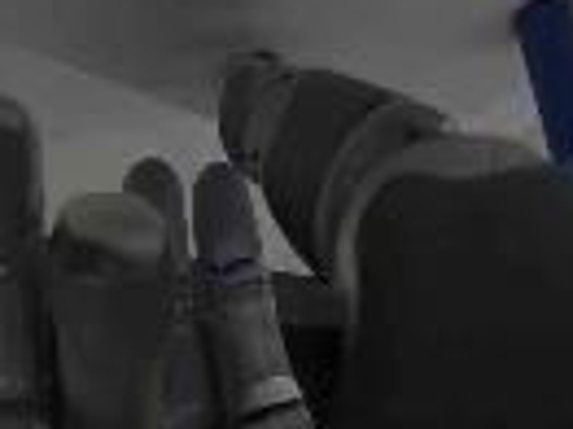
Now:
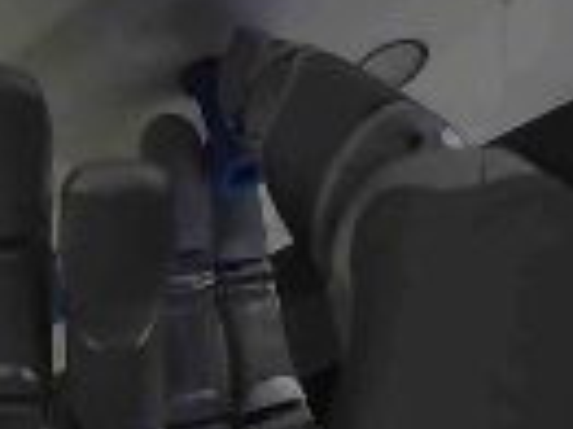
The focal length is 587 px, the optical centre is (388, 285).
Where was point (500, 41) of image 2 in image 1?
out of view
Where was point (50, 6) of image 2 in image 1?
out of view
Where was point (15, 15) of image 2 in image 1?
out of view
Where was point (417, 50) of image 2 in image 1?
out of view
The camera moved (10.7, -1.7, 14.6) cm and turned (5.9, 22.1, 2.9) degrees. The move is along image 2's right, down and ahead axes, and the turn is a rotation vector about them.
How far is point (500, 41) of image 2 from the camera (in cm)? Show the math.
Match in image 1: out of view, so can't triangulate
Depth by eye ≈ 16.9 cm
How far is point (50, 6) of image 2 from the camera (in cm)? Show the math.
Match in image 1: out of view, so can't triangulate
Depth by eye ≈ 9.4 cm
